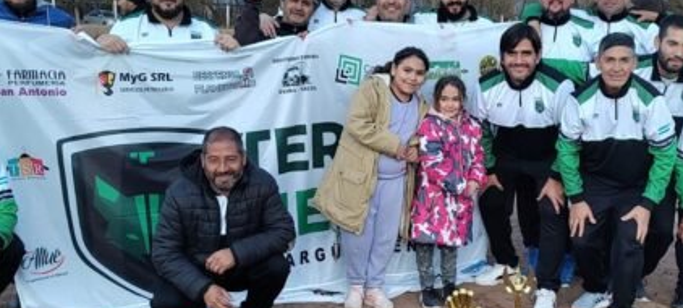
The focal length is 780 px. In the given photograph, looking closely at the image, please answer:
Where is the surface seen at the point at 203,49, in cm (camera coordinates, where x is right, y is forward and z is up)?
(-86, 503, 65)

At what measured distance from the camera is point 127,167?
4933 millimetres

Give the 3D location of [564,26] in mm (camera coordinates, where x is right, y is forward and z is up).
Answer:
(1565, 5396, 894)

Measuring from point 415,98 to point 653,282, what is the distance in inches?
88.6

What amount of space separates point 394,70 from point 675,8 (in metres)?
43.6

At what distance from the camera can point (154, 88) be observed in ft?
16.2

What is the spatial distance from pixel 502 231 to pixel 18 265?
123 inches

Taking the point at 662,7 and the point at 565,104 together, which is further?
the point at 662,7

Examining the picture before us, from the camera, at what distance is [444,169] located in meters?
4.91

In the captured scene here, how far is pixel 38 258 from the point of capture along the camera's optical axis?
4.79 m

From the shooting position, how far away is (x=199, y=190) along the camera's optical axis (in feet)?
13.8

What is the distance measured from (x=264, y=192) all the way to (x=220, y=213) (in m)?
0.26

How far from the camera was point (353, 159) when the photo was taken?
4.88 m

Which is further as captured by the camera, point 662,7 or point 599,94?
point 662,7

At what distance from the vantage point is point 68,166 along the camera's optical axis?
15.8 ft

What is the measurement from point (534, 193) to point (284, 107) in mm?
1835

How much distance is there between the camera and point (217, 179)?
4151 millimetres

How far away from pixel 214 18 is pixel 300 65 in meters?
40.3

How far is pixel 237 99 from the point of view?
514 centimetres

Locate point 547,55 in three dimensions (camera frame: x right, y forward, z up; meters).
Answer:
(1.45, 5.39, 0.69)
